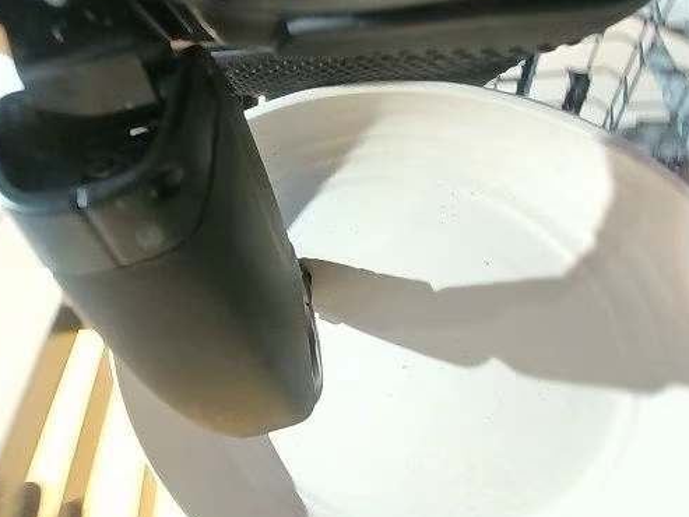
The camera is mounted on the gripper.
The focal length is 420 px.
What distance separates the point at (639,9) from the camera?
A) 2.6 cm
B) 10.5 cm
C) 5.2 cm
C
Could you check if the point at (488,363) is closer to the camera than 8 cm?
A) Yes
B) No
B
How far away does the point at (309,498) sit from the point where this was shot?
A) 4.1 cm
B) 17.0 cm
C) 8.3 cm
D) 2.0 cm
B
I'm checking: the point at (512,358) further than 24 cm from the camera?
A) No
B) Yes
A
Please tell me the depth of the point at (481,134) as seen from the camera.
A) 32.7 cm
B) 49.8 cm
C) 14.1 cm
D) 21.5 cm
C
Estimate the camera's range to the point at (317,151).
A) 23.5 cm
B) 15.2 cm
B
Depth of the point at (619,287) from the viewer?
A) 25.2 cm
B) 13.8 cm
C) 46.0 cm
D) 84.0 cm
B
